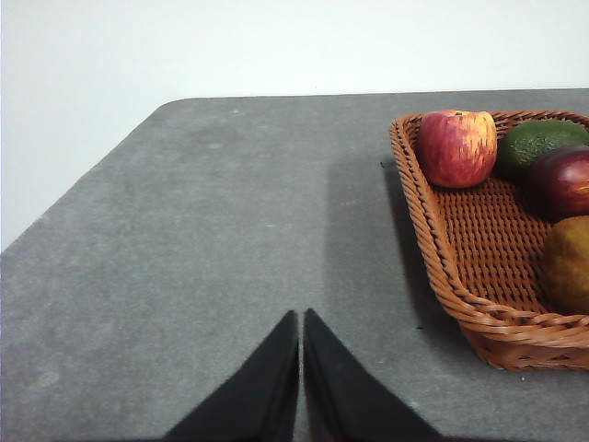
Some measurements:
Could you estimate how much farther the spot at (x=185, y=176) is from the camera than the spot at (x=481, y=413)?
The gap is 0.248 m.

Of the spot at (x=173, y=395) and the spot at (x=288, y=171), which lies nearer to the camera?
It's the spot at (x=173, y=395).

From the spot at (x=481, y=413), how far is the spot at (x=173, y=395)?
Straight line: 0.166 m.

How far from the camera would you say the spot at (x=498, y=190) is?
I'd estimate 0.390 m.

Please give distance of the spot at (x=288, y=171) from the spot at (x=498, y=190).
Best guess: 0.214 m.

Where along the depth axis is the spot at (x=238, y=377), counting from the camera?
0.086 m, roughly.

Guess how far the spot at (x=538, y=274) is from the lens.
The spot at (x=538, y=274) sits about 0.292 m away.

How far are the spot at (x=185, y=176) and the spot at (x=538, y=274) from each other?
About 0.354 m apart.

